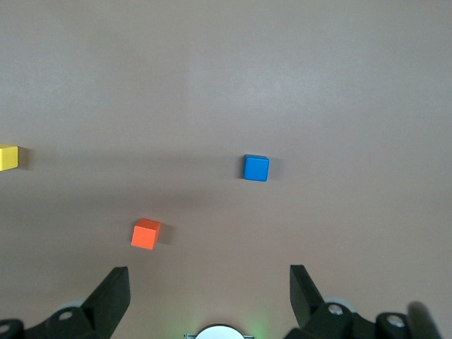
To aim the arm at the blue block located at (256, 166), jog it 8 cm right and 2 cm up.
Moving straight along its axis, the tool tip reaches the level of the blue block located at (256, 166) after 43 cm.
